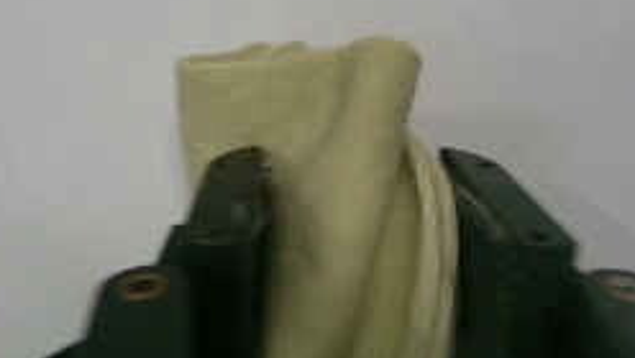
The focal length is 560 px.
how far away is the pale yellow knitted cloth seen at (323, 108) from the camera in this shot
about 103 millimetres

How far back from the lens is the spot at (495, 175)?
about 87 millimetres

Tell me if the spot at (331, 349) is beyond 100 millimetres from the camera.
no

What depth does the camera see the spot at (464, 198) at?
about 84 millimetres

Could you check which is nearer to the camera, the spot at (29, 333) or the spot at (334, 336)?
the spot at (334, 336)

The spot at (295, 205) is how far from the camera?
about 89 millimetres

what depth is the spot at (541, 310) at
about 71 millimetres

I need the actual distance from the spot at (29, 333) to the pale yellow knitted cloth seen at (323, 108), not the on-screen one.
about 89 millimetres

